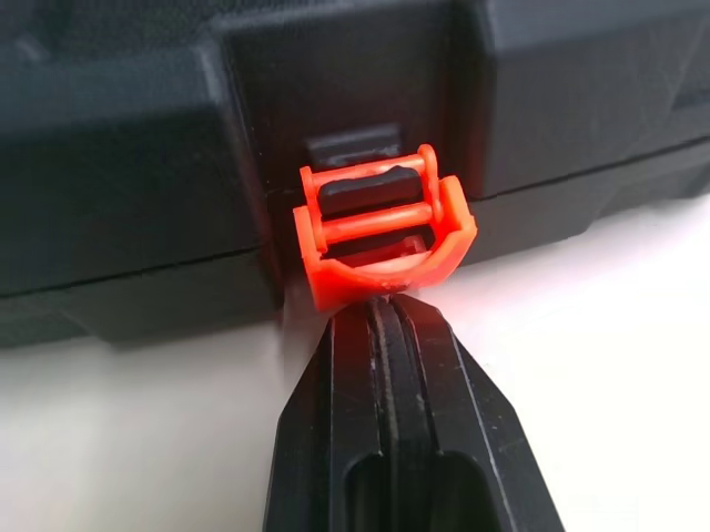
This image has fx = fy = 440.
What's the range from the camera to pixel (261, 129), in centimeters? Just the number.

6.9

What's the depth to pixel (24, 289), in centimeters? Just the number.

7.3

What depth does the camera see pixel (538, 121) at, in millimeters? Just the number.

70

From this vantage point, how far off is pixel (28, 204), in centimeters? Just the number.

6.0

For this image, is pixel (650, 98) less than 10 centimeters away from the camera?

Yes

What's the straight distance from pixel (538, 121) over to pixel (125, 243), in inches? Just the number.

2.7

